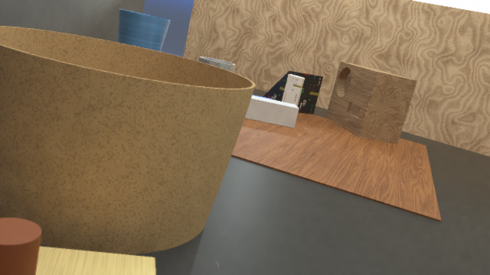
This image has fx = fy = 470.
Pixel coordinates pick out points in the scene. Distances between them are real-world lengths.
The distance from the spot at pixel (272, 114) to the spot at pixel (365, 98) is 161 millimetres.
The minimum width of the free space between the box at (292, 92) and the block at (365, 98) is 81 millimetres.
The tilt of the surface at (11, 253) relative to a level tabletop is 90°.
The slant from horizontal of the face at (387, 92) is 90°.
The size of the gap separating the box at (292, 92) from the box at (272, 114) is 66 millimetres.
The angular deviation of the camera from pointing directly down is 77°.
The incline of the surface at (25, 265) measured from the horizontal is 90°.
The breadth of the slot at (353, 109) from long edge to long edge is 19 millimetres.
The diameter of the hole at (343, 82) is 52 millimetres.
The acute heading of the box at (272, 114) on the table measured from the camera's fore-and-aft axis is 82°.
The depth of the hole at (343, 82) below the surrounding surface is 16 millimetres.
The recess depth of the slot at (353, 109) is 5 millimetres.
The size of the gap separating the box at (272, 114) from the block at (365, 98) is 111 millimetres.
